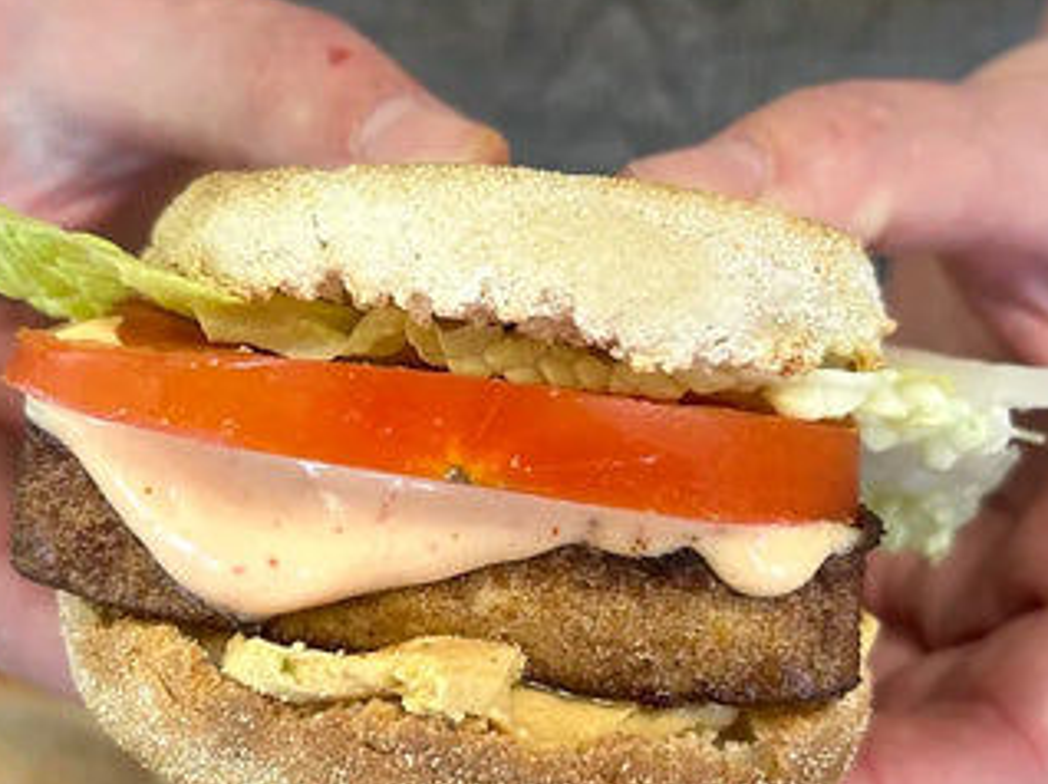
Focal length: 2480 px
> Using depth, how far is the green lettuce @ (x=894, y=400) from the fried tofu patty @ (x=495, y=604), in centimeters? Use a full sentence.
From the green lettuce @ (x=894, y=400) to the fried tofu patty @ (x=495, y=604) it is 5.3 cm.
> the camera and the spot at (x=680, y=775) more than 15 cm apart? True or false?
True.
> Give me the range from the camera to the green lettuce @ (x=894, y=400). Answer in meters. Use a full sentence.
From the lens, the green lettuce @ (x=894, y=400) is about 0.291 m away.
